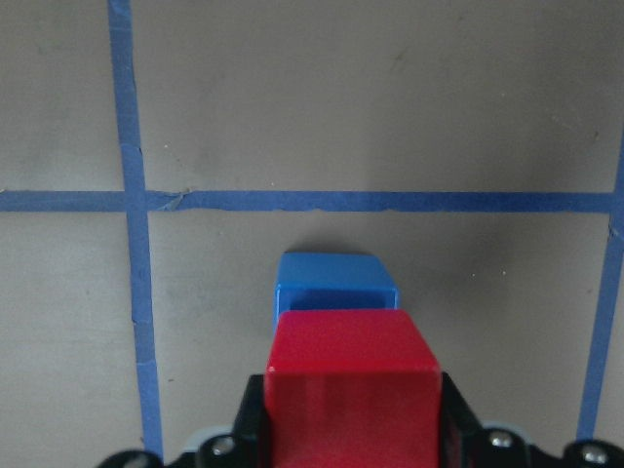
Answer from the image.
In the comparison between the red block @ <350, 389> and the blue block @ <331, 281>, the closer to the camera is the red block.
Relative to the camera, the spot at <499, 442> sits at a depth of 0.108 m.
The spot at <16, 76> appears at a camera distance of 0.203 m.
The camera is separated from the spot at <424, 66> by 0.206 m.
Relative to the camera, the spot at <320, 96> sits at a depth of 0.208 m.
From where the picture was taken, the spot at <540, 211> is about 0.222 m away.
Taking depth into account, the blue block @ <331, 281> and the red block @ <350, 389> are 0.061 m apart.
